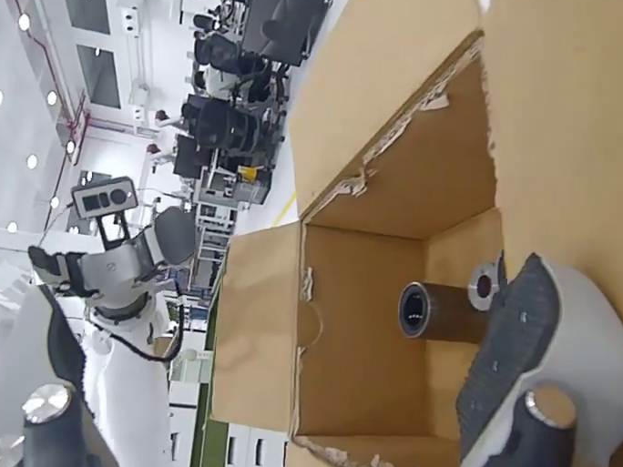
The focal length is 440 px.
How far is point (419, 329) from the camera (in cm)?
38.4
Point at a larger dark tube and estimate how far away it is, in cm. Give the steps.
Position in the image: (438, 313)
Opposite edges: (440, 340), (446, 286)
Span in the image = sqrt((446 - 440)^2 + (340 - 286)^2) = 54 px
Physical span ≈ 4.9 cm
Distance from the camera = focal length * physical span / span in the image = 440 * 4.9 / 54 = 39.9 cm
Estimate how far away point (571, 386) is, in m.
0.073
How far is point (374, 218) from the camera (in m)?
0.447
